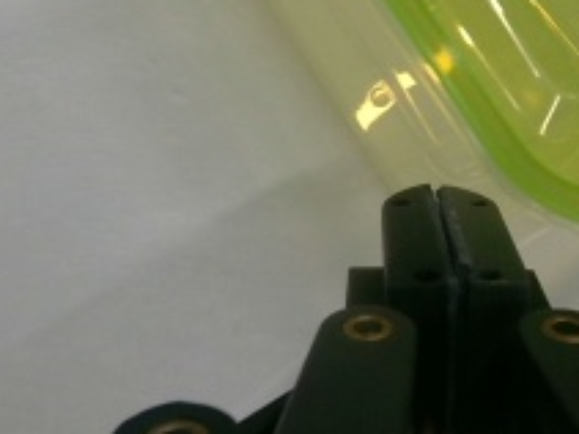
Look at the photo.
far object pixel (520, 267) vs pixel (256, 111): pixel (256, 111)
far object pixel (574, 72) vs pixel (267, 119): pixel (574, 72)
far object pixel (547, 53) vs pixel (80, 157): pixel (547, 53)
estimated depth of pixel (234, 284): 5 in
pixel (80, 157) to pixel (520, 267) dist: 4 in
